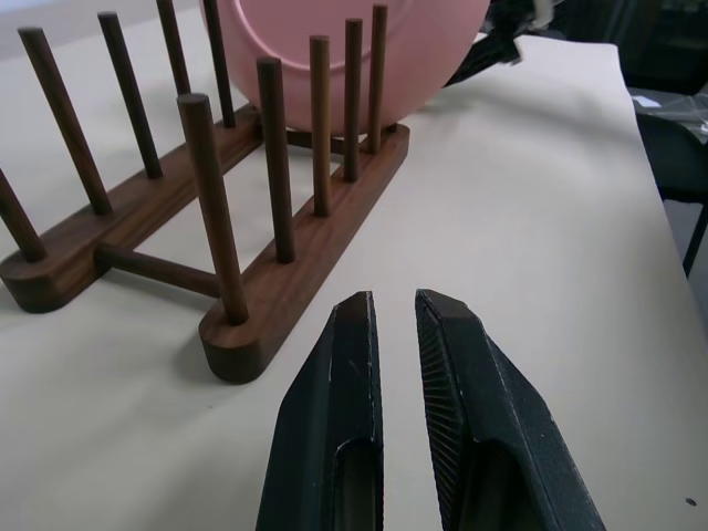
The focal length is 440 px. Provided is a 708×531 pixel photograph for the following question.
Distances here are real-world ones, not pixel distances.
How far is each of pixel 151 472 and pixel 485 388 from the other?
4.43 inches

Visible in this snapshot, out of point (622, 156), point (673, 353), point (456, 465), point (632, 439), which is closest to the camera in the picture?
point (456, 465)

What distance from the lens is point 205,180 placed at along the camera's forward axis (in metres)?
0.120

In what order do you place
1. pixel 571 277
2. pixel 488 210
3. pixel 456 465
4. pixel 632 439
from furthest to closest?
pixel 488 210 > pixel 571 277 > pixel 632 439 > pixel 456 465

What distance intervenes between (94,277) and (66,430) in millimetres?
77

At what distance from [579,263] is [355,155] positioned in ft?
0.412

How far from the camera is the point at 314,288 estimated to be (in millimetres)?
192

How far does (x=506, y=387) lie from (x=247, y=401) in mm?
108

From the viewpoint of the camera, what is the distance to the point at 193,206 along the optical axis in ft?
0.806

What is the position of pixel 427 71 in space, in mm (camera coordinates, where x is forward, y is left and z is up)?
(252, -43, 112)

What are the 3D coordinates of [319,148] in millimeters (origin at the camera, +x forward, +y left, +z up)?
(186, 14, 50)

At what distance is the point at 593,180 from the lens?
0.937ft

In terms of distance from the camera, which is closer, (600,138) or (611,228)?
(611,228)

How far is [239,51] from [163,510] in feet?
0.828

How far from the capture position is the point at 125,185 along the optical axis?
0.742ft

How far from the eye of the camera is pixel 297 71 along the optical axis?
10.28 inches

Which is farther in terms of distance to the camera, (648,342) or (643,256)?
(643,256)

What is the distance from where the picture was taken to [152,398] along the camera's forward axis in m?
0.151

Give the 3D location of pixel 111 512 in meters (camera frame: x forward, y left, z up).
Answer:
(0.121, 0.068, -0.070)

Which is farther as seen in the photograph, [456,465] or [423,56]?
[423,56]

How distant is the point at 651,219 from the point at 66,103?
0.302 meters

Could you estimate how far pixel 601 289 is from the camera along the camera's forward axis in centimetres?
20.3

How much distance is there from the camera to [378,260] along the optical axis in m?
0.215
